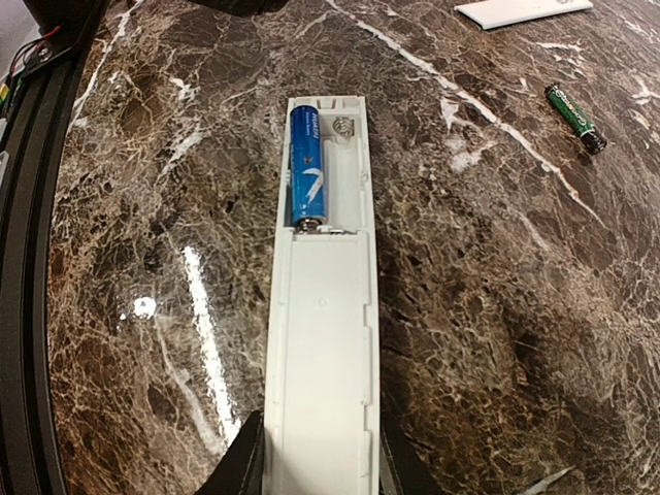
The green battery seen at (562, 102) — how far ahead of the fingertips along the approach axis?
Approx. 9.3cm.
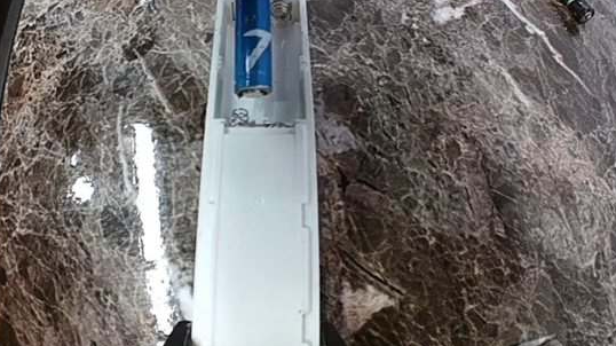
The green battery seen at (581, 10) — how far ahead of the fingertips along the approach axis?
Approx. 8.0cm.
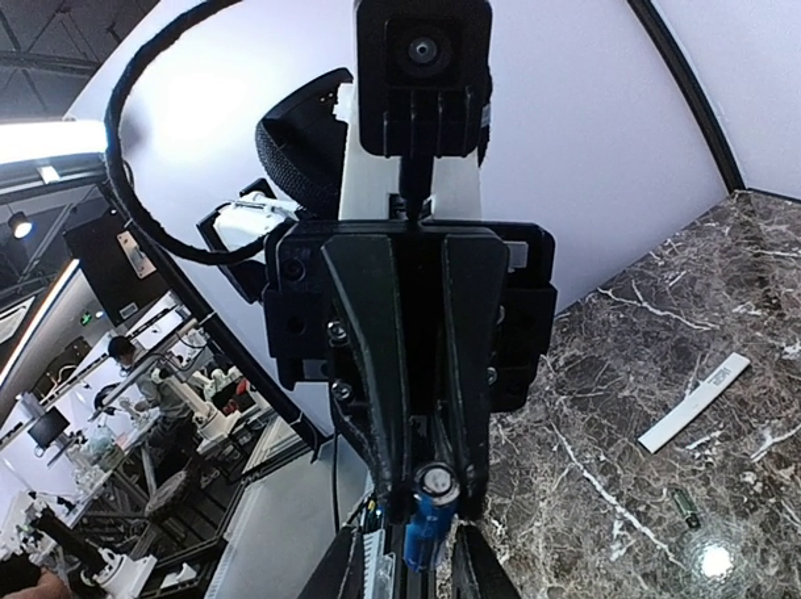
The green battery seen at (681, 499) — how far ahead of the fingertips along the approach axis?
Approx. 16.3cm.
